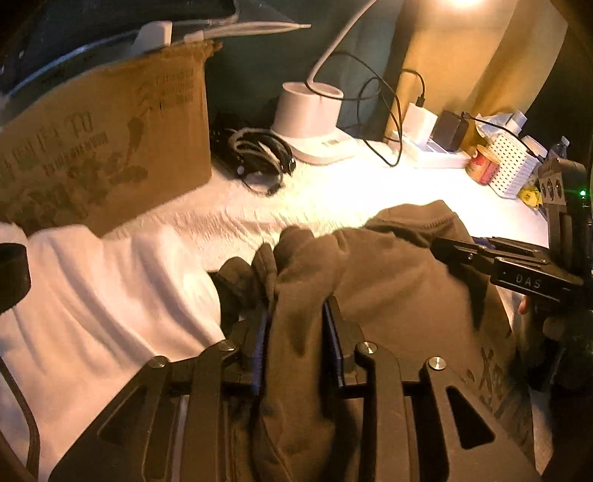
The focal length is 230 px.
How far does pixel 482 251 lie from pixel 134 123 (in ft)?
0.875

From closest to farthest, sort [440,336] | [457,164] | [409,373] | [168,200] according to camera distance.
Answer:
[409,373] < [440,336] < [168,200] < [457,164]

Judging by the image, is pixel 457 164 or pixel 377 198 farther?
pixel 457 164

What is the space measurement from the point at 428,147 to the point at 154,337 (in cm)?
40.0

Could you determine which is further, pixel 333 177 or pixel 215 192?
pixel 333 177

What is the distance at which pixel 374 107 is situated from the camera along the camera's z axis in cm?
29.5

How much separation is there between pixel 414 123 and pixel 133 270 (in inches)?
14.84

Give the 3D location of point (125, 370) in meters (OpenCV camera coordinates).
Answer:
(-0.088, 0.065, 0.080)

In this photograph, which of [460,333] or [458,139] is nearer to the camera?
[460,333]

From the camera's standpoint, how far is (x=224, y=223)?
0.172 meters

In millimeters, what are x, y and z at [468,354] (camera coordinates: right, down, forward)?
(121, 78, 113)

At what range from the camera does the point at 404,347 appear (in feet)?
0.383

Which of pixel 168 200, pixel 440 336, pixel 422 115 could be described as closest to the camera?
pixel 440 336

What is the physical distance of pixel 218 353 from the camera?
6.8 centimetres

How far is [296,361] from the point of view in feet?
0.277

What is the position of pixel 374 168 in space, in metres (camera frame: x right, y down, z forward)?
(0.099, -0.091, 0.271)

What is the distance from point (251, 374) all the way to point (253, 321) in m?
0.027

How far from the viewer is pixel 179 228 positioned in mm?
161

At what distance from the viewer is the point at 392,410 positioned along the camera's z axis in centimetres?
4.3

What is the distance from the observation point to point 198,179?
0.192 m

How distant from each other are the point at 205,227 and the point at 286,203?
2.86 inches

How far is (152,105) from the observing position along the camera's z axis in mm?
109

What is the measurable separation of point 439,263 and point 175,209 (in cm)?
22.2
